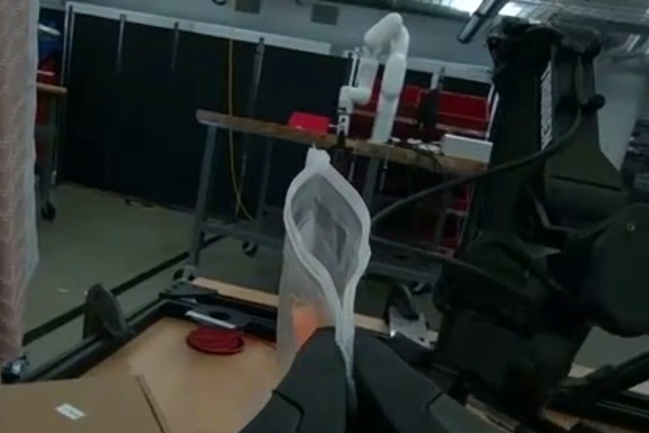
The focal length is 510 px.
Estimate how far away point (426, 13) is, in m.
4.744
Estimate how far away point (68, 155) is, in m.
4.582
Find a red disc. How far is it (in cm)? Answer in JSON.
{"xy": [213, 341], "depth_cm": 55.2}
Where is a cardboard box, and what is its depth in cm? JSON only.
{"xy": [88, 416], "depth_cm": 31.7}
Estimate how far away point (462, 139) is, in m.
2.486
